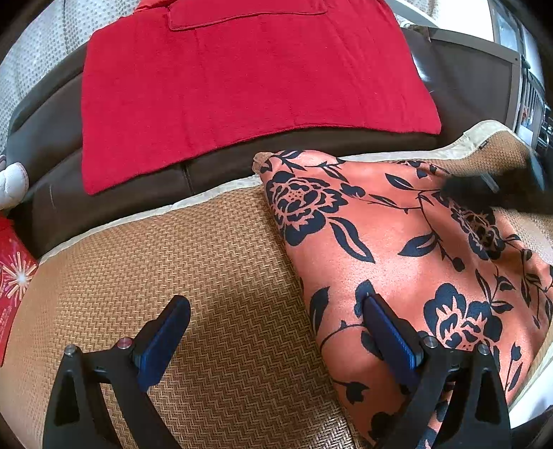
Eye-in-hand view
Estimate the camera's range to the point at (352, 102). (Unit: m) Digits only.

0.394

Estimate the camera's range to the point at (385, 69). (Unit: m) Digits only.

0.380

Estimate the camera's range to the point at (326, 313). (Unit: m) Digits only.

0.101

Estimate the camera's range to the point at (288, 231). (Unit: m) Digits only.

0.148

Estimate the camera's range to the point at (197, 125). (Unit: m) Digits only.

0.380

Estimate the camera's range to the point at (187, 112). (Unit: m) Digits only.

0.373

